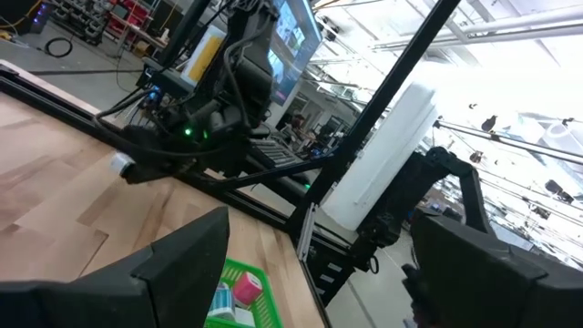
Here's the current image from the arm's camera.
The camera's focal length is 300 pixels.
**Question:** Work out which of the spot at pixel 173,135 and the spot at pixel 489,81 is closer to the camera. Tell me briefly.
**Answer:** The spot at pixel 173,135, by the look of it.

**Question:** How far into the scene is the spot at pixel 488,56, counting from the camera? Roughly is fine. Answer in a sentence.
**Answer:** Its depth is about 3.7 meters.

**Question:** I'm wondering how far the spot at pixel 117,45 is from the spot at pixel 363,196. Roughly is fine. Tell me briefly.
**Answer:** Estimated: 4.7 meters.

